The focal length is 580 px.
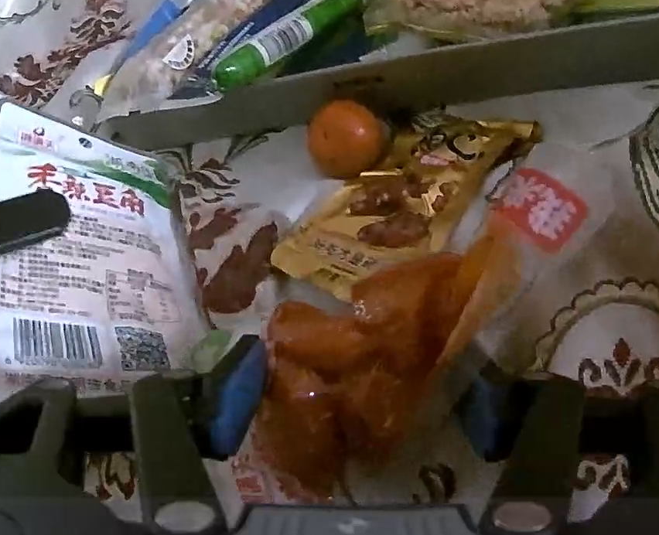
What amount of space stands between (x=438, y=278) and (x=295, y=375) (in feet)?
0.14

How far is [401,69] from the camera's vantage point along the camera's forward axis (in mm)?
226

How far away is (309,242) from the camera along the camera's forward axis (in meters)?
0.21

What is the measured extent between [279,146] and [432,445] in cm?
16.8

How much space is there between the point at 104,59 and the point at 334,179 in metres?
0.23

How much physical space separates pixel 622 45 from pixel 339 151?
125mm

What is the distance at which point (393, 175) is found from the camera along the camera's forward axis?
218mm

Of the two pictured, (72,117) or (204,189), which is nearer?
(204,189)

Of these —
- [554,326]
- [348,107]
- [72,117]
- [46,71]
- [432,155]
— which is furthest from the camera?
[46,71]

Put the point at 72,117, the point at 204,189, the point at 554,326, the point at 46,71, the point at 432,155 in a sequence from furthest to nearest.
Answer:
1. the point at 46,71
2. the point at 72,117
3. the point at 204,189
4. the point at 432,155
5. the point at 554,326

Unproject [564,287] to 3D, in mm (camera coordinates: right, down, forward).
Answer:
(64, 7, 149)

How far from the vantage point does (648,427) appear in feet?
0.23

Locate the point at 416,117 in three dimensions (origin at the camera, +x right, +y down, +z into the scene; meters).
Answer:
(0.038, -0.065, 0.242)

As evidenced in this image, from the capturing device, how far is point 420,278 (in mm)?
137

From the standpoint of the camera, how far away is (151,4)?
431 millimetres

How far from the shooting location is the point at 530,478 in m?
0.06

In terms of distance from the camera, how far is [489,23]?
0.682 feet

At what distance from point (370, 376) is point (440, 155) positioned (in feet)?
0.37

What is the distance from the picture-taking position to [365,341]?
12.7cm

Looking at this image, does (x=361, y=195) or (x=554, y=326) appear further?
(x=361, y=195)

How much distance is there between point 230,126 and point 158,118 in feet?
0.14

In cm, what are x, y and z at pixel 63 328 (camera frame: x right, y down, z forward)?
(-8.3, 2.0, 16.5)
